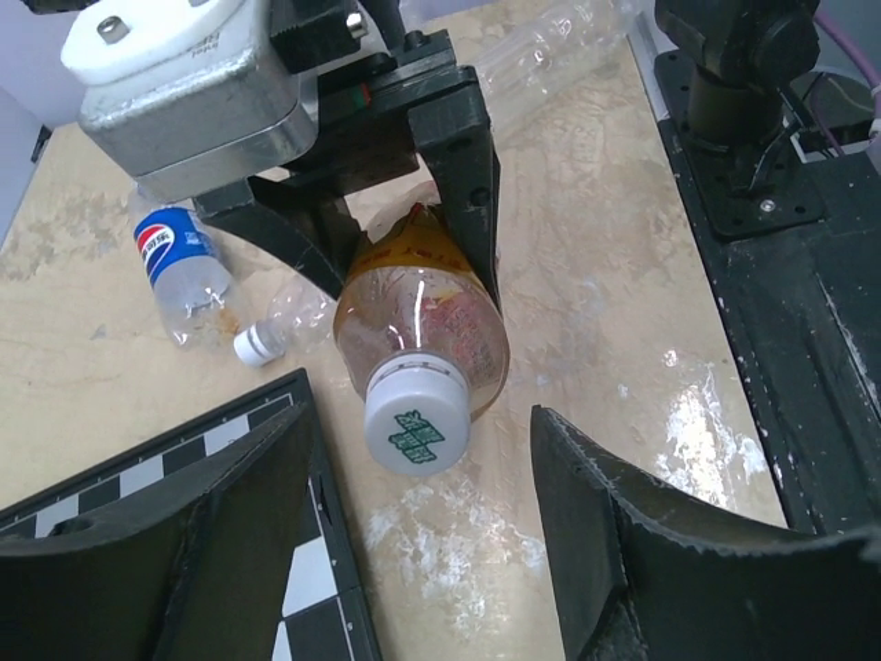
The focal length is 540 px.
A card covers exactly one half of the image, left or right. Which half must it be if the small white cap at x=252, y=351 is hidden?

left

Of the left or right border of the picture, which does the small white cap at x=252, y=351 sit nearer to?

left

